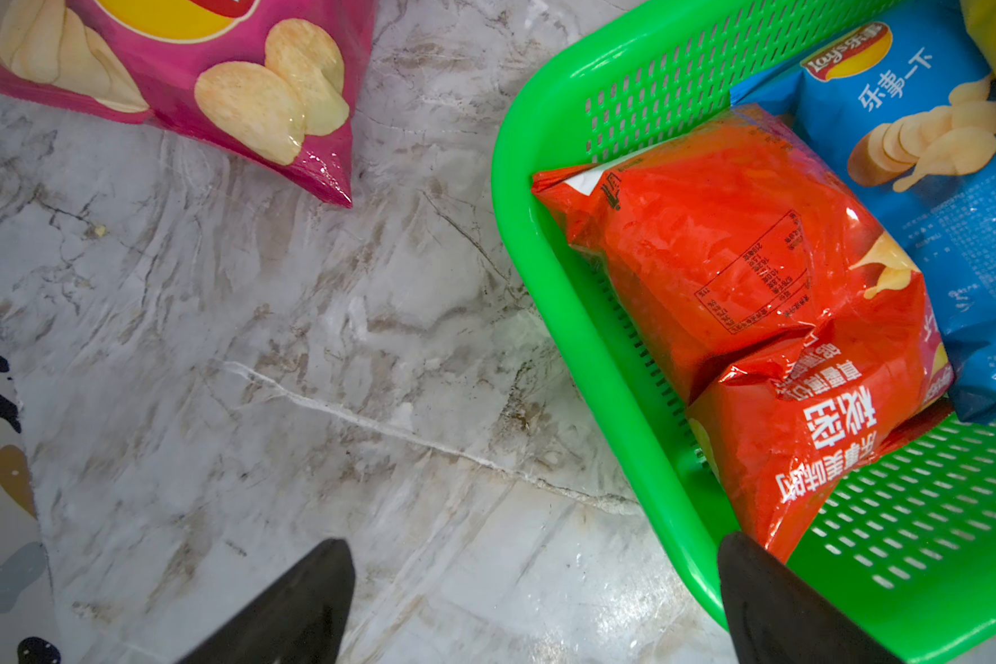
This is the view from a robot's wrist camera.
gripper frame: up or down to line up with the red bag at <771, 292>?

Up

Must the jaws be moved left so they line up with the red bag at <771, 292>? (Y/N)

N

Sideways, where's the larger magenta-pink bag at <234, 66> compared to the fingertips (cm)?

Left: 16.5 centimeters

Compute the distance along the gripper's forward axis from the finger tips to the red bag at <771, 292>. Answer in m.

About 0.083 meters

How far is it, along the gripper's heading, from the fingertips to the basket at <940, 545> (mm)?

About 42 millimeters

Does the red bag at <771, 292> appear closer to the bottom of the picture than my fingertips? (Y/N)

N

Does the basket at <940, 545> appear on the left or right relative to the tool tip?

Right

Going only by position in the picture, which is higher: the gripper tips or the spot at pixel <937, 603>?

The gripper tips

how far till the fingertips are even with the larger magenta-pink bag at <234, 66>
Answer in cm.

About 18.8 centimeters

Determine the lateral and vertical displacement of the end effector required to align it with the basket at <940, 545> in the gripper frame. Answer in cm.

Right: 16.9 centimeters, down: 5.4 centimeters

